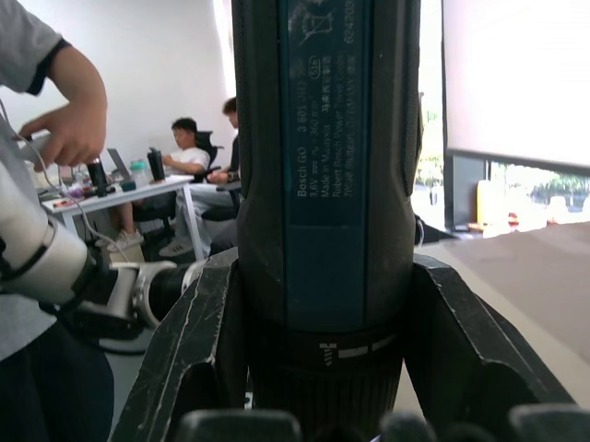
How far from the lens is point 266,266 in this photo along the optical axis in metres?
0.070

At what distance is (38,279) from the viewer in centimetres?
30.0

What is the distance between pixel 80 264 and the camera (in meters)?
0.328

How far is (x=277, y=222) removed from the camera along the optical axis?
67 millimetres

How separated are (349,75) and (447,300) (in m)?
0.043

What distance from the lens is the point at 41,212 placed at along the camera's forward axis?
0.998 ft

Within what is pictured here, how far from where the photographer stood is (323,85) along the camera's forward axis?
0.200ft

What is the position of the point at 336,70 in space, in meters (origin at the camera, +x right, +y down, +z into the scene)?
(0.007, -0.024, 0.060)

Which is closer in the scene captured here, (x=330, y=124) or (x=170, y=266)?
(x=330, y=124)

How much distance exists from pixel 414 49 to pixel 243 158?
0.036 metres

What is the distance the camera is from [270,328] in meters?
0.075

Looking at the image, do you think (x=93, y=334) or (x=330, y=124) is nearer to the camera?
(x=330, y=124)

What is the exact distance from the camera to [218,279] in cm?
7.4

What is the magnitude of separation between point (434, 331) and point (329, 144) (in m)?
0.040

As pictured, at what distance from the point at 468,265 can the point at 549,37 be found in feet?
2.396

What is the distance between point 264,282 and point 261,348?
0.66 inches

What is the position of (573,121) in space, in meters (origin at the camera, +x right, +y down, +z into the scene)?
(0.692, -0.239, 0.895)

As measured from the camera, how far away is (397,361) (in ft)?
0.266

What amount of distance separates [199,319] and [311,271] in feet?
0.071

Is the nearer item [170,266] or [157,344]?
[157,344]

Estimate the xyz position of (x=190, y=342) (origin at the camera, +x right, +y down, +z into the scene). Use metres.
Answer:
(-0.017, 0.021, 0.059)
